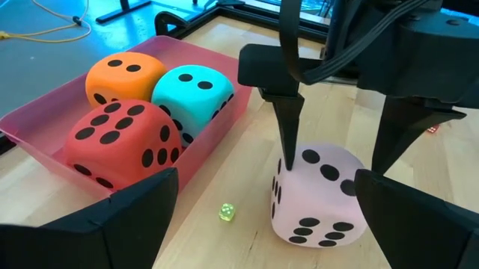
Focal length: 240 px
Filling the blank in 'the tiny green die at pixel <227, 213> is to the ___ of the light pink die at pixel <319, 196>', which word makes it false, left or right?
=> right
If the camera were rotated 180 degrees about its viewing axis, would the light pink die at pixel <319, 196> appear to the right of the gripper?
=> no
